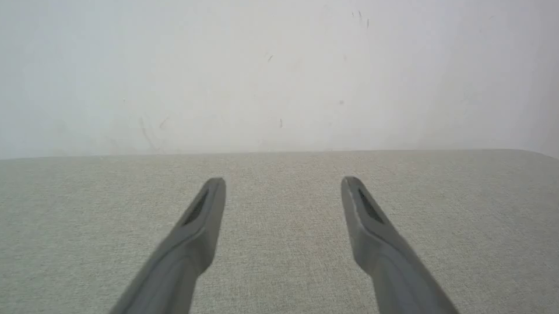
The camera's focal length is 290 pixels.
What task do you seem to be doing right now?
No particular task is evident, as the open gripper is just facing a bare fabric-like surface and a pale wall.
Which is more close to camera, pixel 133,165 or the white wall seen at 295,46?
pixel 133,165
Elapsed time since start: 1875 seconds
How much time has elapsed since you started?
1875 seconds
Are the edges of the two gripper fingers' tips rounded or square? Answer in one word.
Rounded
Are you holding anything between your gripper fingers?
No, there is nothing between the fingers.
